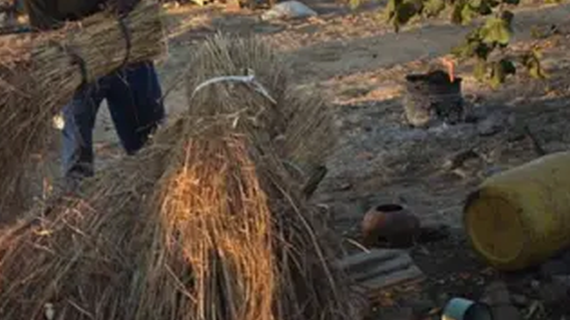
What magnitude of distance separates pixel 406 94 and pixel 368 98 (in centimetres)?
95

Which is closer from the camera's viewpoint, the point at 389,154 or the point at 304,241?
the point at 304,241

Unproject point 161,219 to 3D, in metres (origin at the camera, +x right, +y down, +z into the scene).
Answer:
(-0.34, 0.16, 2.57)

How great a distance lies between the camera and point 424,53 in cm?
942

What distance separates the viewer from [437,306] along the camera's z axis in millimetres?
4219

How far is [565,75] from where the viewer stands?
798cm

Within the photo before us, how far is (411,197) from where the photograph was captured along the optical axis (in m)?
5.73

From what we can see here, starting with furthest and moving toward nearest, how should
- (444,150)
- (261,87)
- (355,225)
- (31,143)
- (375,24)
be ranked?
(375,24) → (444,150) → (355,225) → (261,87) → (31,143)

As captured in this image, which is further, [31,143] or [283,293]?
[31,143]

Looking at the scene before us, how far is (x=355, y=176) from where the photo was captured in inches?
244

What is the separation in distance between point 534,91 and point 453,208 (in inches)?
98.8

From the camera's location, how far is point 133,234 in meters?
2.61

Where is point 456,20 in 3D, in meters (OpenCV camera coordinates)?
(0.60, -0.49, 3.36)

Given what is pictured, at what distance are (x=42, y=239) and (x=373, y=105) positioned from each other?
5425mm

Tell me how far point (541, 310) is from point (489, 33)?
4.77ft

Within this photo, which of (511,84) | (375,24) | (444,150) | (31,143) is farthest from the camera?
(375,24)

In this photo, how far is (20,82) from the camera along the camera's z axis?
289cm

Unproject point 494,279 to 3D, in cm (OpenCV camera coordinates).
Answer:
(96, 54, 444)

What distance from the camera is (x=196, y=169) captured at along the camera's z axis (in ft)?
8.77

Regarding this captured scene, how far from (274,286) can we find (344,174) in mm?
3914

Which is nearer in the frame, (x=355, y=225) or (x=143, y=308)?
(x=143, y=308)

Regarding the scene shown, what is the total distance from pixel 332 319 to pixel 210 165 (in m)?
0.55

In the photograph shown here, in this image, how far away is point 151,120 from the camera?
4.45 meters
